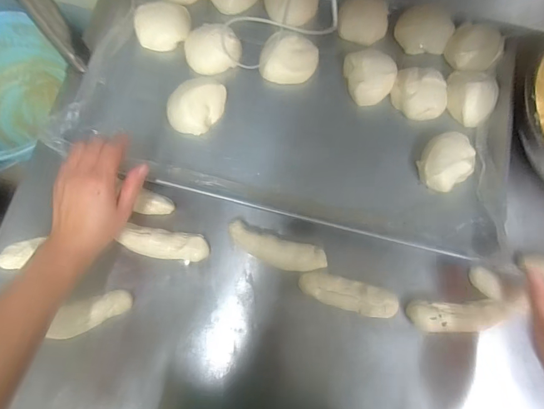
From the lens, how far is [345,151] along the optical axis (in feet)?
1.770

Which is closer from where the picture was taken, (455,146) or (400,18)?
(455,146)

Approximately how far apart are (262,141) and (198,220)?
0.152 meters

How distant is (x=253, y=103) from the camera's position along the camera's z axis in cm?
55.4

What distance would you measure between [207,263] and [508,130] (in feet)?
1.527

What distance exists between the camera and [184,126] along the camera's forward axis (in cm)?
51.9

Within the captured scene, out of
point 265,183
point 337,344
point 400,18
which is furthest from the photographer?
point 400,18

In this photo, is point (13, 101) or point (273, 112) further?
point (13, 101)

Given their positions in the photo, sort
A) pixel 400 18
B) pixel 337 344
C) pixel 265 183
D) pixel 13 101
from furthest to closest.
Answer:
pixel 13 101 > pixel 400 18 > pixel 265 183 > pixel 337 344

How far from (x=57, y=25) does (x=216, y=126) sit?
235mm

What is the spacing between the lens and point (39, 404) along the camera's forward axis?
45.7 cm

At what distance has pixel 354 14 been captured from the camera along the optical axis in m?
0.570

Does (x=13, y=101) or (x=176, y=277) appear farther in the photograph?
(x=13, y=101)

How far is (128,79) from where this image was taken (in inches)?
21.20

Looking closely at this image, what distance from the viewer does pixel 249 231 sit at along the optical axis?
0.487 meters

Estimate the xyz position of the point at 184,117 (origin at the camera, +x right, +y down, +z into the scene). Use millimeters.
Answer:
(-123, -123, 515)

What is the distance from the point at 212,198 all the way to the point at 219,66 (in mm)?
212

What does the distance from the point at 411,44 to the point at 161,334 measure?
1.870 feet

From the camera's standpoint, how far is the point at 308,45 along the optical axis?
1.812 ft

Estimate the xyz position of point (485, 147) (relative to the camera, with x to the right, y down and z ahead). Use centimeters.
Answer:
(31.1, -8.2, 52.9)

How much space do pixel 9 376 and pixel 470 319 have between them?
508 millimetres

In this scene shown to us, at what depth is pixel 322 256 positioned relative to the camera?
48.8cm

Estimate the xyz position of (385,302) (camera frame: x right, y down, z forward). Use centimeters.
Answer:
(14.7, 12.7, 47.0)
